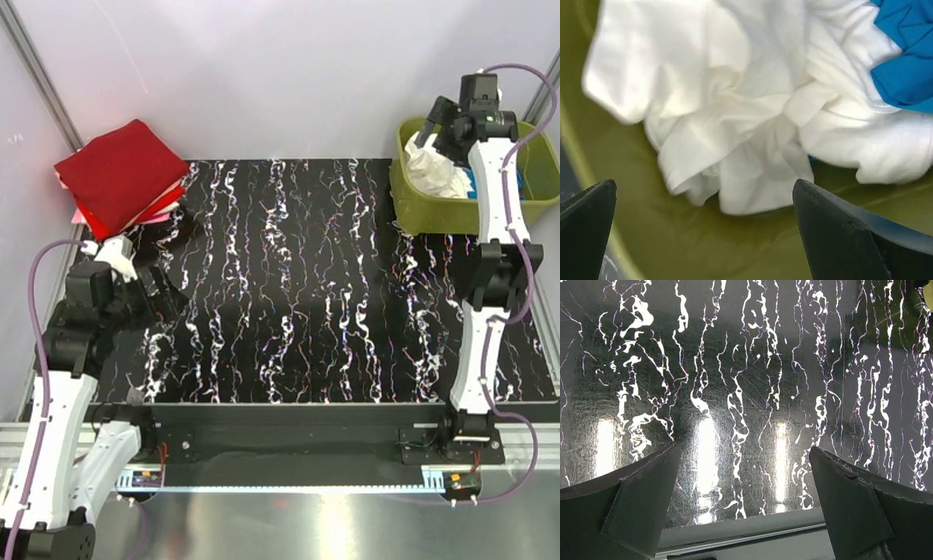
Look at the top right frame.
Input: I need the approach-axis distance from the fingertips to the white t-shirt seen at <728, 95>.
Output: 3 in or so.
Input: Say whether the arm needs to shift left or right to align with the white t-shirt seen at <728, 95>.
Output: It's right for the white t-shirt seen at <728, 95>.
